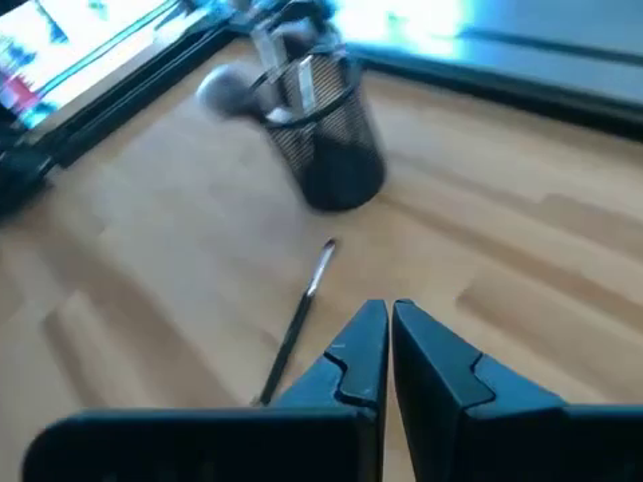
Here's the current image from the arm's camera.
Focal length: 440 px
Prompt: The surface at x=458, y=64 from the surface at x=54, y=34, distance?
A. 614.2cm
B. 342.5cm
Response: B

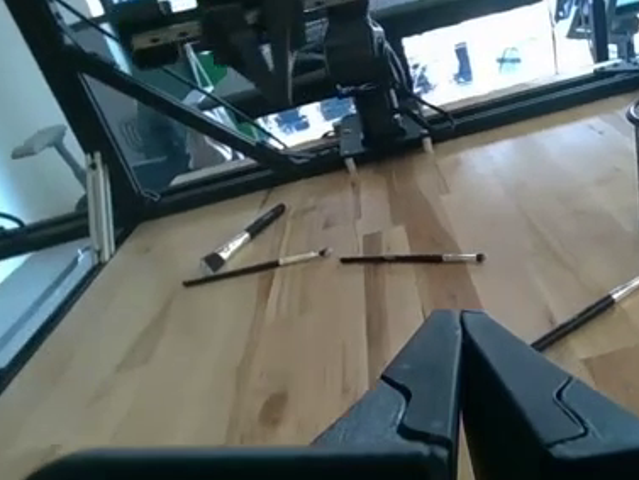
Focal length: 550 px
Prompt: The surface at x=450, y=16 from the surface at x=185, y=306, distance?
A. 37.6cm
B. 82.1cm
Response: B

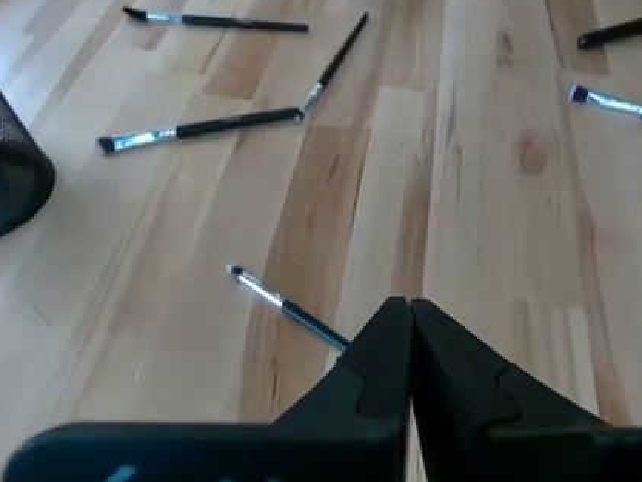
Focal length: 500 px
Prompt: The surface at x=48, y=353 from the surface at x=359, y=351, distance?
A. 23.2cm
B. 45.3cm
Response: A

